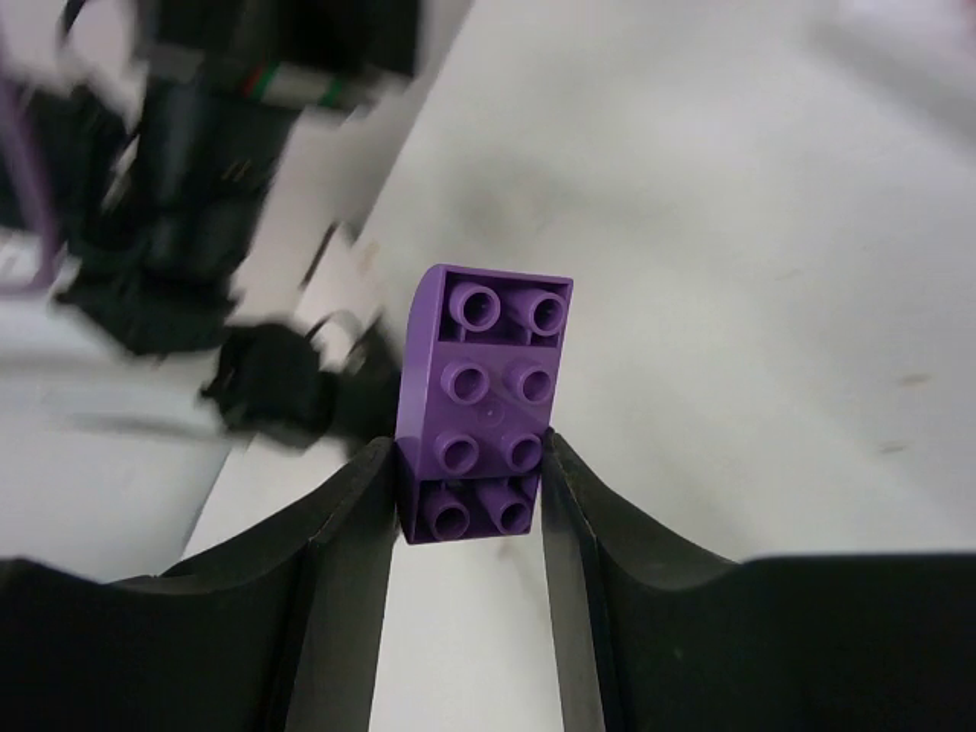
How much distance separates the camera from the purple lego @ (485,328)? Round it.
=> roughly 13 centimeters
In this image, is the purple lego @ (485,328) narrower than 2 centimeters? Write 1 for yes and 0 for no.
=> 0
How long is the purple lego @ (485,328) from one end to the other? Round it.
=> roughly 6 centimeters
